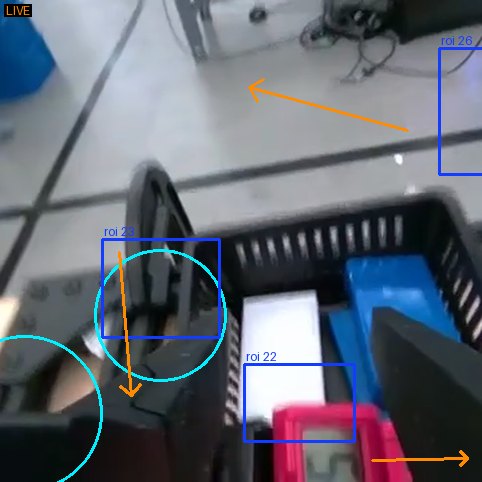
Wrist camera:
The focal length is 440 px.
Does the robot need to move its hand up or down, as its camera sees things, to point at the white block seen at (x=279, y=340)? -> I'd say down.
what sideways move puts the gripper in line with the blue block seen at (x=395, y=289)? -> Close to 4.5cm right.
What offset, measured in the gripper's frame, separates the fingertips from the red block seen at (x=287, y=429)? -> Looks like 0.1cm left, 4.6cm down and 1.3cm forward.
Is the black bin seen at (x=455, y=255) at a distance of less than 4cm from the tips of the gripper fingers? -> nope
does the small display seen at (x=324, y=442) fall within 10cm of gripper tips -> yep
